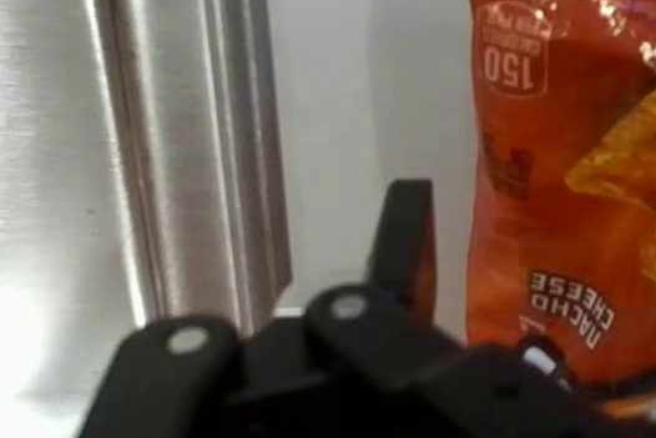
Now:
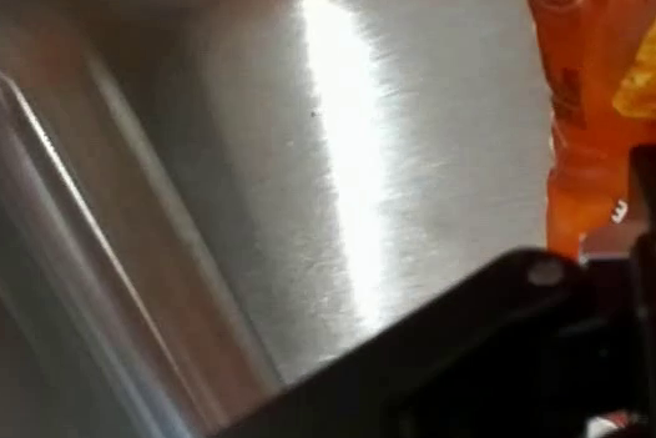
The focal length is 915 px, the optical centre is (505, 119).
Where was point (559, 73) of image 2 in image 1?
moved
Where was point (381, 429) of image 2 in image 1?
on the gripper
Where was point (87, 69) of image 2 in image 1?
out of view
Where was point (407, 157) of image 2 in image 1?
out of view
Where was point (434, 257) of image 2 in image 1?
out of view
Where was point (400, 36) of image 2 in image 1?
out of view
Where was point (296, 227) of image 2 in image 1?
out of view
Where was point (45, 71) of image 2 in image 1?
out of view
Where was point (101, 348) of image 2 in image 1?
out of view
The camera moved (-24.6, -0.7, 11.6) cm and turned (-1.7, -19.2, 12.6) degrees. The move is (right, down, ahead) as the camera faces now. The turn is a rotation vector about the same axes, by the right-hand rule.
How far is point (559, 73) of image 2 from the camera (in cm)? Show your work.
Same point in image 1: it moved, so can't triangulate
Depth by eye ≈ 16.5 cm
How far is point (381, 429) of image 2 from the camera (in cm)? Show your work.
Same point in image 1: it moves with the camera, so can't triangulate
Depth by eye ≈ 9.2 cm
